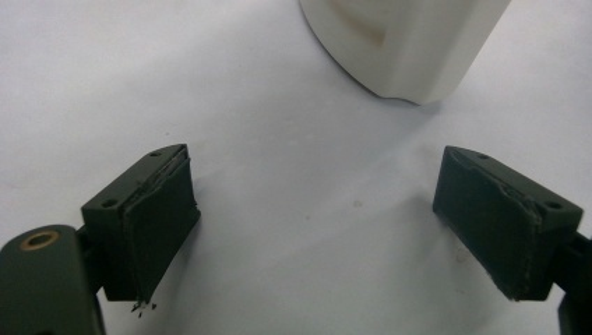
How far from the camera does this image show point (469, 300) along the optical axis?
3.62 inches

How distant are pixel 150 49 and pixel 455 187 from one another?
5.15 inches

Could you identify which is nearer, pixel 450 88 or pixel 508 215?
pixel 508 215

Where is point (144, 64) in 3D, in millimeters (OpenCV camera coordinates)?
(-64, -44, 127)

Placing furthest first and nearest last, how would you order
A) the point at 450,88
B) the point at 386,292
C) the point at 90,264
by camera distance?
the point at 450,88 → the point at 386,292 → the point at 90,264

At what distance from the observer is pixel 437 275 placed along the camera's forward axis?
95 millimetres

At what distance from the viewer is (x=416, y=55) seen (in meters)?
0.10

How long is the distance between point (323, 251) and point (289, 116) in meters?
0.05

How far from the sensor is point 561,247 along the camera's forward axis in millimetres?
59

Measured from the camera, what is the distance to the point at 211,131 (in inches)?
4.51

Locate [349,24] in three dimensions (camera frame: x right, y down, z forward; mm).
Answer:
(19, -51, 108)

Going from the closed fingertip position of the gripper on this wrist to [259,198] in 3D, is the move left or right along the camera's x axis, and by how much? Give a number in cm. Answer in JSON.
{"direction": "left", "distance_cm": 2.3}

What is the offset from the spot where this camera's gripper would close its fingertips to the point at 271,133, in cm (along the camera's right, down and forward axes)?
(-1.9, -1.5, 0.3)

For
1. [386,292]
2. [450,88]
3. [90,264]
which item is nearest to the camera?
[90,264]

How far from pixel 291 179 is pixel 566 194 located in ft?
0.32

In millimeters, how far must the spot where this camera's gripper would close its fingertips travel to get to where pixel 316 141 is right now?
12

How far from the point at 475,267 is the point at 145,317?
0.335ft

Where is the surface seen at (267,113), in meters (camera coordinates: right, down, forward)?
(-0.011, -0.021, 0.118)

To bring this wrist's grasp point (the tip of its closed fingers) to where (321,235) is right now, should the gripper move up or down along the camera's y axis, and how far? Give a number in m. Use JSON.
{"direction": "down", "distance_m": 0.020}

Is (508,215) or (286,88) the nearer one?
(508,215)

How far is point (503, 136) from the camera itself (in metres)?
0.12

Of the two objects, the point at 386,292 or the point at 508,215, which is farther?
the point at 386,292

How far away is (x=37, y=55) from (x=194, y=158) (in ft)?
0.29

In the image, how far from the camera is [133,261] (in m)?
0.06

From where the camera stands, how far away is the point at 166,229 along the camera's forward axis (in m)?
0.07

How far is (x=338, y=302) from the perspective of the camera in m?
0.09

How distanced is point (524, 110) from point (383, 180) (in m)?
0.07
